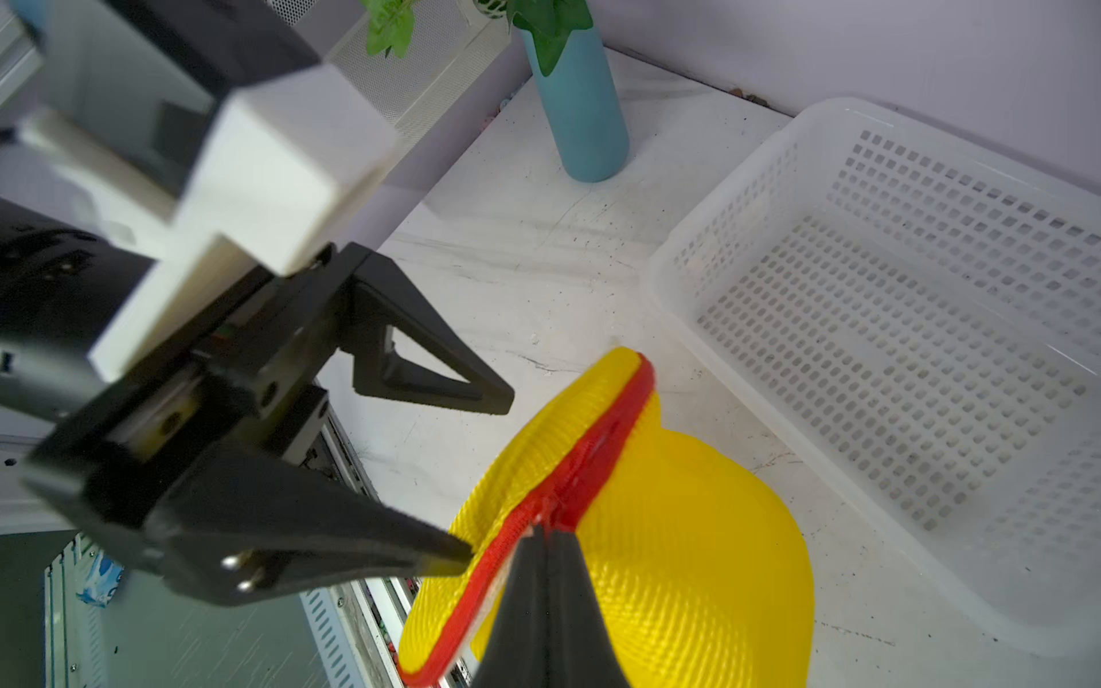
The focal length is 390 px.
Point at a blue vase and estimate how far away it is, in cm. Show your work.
Pixel: (578, 96)
Endpoints: (544, 109), (614, 87)
Span in pixels = sqrt((614 - 544)^2 + (109 - 87)^2) = 73 px
True span: about 8.8 cm
Depth = focal length * true span / span in pixels = 390 * 8.8 / 73 = 47.0 cm
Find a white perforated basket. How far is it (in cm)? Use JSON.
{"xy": [877, 280], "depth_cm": 39.4}
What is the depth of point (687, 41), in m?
0.530
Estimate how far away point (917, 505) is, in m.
0.330
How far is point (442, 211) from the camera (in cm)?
66.1
